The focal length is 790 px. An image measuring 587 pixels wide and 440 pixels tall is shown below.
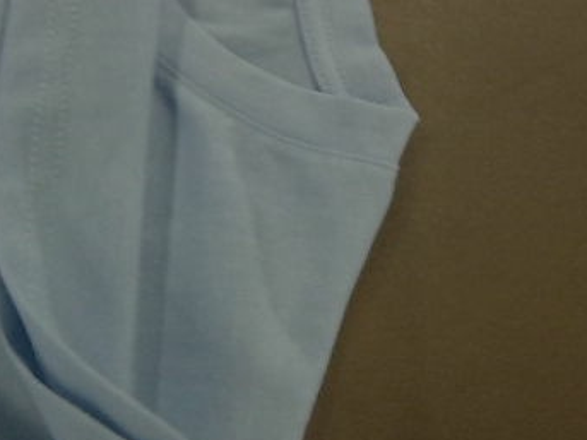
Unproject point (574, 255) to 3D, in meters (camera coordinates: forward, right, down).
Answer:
(0.242, 0.083, 0.010)

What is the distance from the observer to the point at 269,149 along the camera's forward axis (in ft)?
0.746

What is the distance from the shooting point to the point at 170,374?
20.5 cm

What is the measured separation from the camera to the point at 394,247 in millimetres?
230

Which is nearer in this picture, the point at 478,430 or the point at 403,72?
the point at 478,430

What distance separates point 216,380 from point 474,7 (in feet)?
0.481

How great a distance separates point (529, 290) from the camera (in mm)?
236

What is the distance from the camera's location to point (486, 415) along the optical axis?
8.74 inches

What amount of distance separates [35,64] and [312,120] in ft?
0.268

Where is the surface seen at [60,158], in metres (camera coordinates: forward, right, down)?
(0.214, -0.064, -0.017)

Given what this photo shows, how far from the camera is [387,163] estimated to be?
234 mm

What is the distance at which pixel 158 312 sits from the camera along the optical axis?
0.208 metres

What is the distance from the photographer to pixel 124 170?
217 millimetres

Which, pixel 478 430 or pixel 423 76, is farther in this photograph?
pixel 423 76

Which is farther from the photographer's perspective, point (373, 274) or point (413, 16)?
point (413, 16)

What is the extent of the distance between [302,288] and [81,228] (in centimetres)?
6.2

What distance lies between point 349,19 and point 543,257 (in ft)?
0.303

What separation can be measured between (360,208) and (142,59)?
0.077 meters

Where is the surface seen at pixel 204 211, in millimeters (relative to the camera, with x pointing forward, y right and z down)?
(218, -25, -2)

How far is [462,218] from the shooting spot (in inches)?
9.34

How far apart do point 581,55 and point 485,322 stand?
98 millimetres
